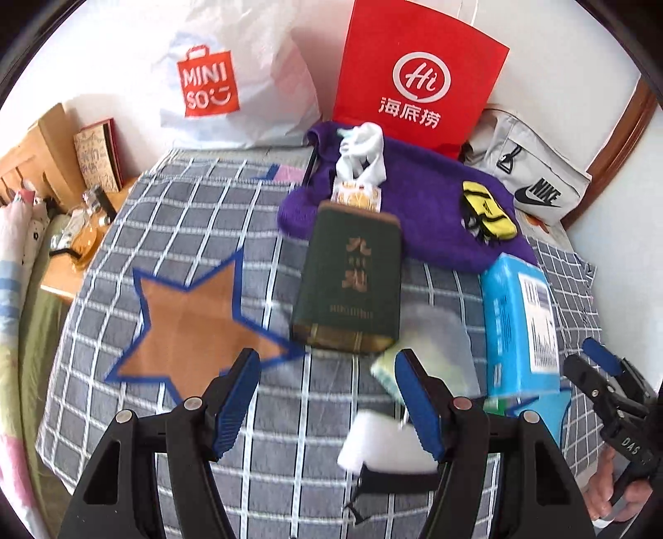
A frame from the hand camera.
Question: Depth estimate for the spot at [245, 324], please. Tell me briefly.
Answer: Approximately 8.7 in.

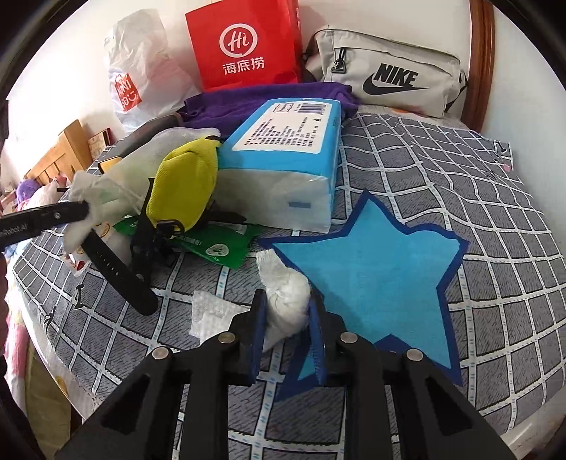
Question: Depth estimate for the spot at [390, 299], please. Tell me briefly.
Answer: Approximately 4.6 in.

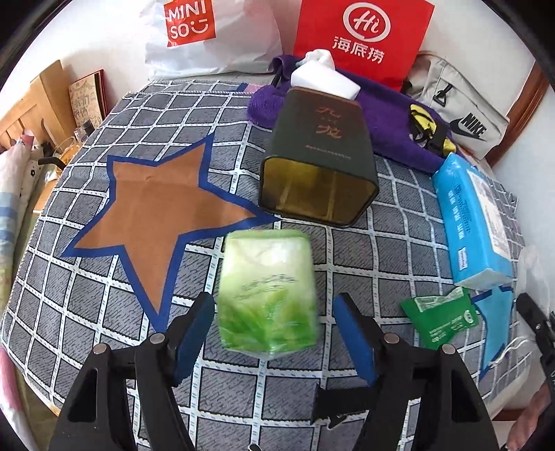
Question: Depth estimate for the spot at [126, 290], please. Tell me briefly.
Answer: Approximately 5.1 in.

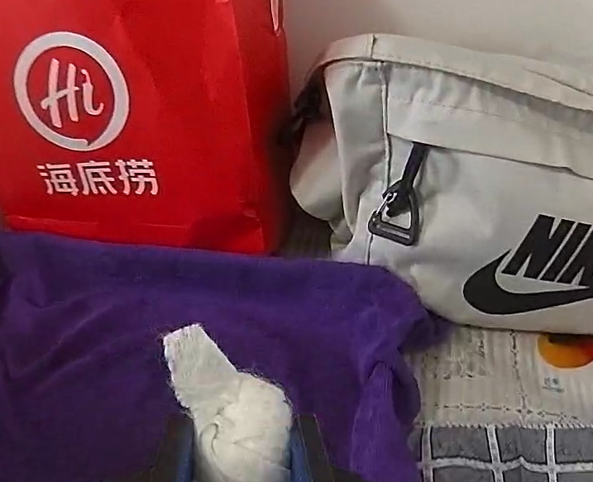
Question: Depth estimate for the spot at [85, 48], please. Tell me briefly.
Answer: Approximately 10.7 in.

